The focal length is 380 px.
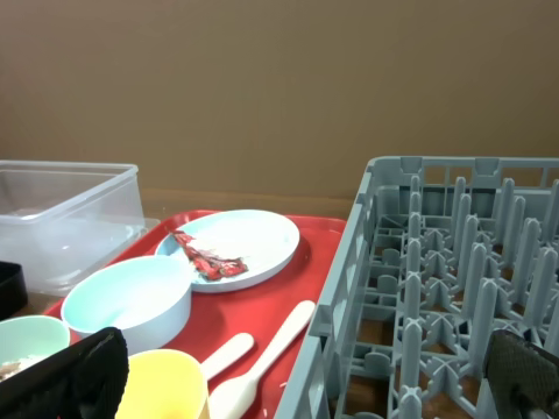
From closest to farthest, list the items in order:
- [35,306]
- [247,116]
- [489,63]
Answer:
1. [35,306]
2. [489,63]
3. [247,116]

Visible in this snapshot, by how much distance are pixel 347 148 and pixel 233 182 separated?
0.741ft

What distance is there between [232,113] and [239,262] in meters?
0.303

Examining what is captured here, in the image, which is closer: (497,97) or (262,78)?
(497,97)

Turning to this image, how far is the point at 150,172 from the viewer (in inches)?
30.29

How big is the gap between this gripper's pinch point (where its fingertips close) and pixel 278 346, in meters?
0.262

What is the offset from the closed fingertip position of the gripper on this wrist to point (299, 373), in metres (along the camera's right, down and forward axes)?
(0.004, 0.051, 0.103)

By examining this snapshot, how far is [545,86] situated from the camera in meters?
0.490

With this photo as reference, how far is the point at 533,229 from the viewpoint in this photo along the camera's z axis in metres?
0.331

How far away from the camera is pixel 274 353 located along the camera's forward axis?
335 millimetres

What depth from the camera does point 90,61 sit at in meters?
0.707

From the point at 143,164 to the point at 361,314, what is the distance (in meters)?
0.568

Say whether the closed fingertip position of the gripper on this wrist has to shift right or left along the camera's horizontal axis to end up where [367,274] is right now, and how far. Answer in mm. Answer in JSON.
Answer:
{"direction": "right", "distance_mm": 89}

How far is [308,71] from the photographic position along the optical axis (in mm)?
587

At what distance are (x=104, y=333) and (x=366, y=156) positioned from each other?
22.25 inches

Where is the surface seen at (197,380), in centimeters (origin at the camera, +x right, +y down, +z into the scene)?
(-5.0, 10.6, 23.7)

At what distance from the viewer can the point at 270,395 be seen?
0.991 feet

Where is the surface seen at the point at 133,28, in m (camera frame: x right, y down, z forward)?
(-0.246, -0.306, 0.653)

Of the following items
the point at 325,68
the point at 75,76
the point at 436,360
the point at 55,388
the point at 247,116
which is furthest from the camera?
the point at 75,76

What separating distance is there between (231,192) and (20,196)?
1.185ft

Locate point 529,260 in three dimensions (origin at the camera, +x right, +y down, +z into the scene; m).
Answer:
(0.240, 0.049, 0.344)

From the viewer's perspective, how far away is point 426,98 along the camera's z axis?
54.6 centimetres

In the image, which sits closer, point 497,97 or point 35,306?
point 35,306

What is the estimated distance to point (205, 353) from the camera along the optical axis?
351 mm

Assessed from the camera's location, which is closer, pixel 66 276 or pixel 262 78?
pixel 66 276

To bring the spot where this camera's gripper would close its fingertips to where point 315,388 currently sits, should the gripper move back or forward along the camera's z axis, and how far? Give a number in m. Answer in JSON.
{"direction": "forward", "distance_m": 0.116}

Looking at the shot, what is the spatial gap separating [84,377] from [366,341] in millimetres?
298
